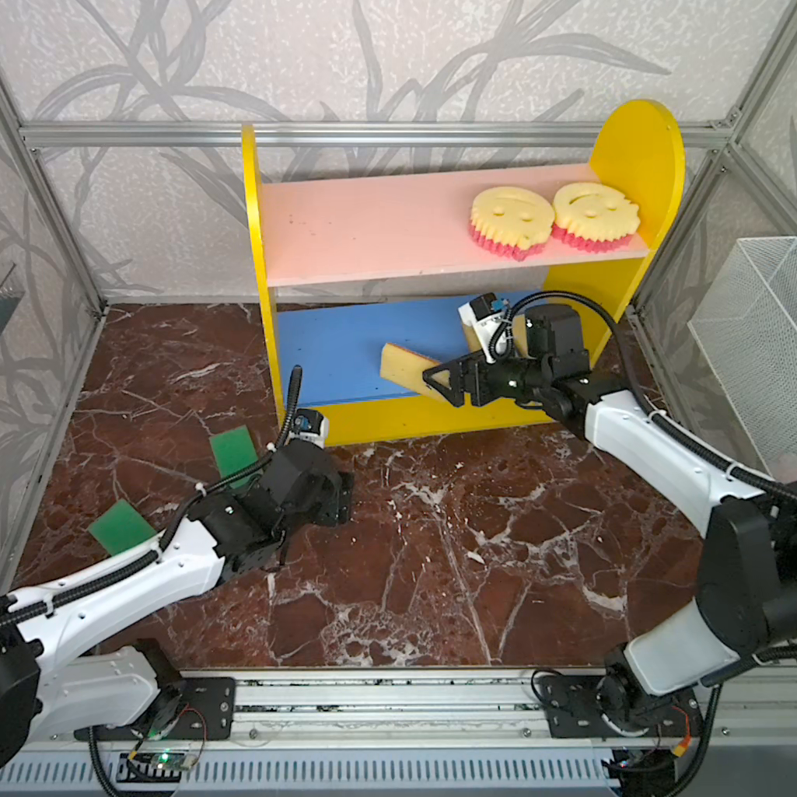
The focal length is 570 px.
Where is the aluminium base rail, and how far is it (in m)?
(480, 721), 0.745 m
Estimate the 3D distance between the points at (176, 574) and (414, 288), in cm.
87.3
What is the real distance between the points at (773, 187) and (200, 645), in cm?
109.7
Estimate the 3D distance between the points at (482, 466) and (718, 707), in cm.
43.6
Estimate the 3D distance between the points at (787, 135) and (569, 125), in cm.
31.7
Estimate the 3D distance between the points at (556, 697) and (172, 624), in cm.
53.6
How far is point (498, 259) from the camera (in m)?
0.72
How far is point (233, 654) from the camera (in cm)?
80.0
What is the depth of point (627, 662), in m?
0.66
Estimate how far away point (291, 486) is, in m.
0.61
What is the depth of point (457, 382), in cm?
78.1
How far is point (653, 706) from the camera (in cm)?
68.9
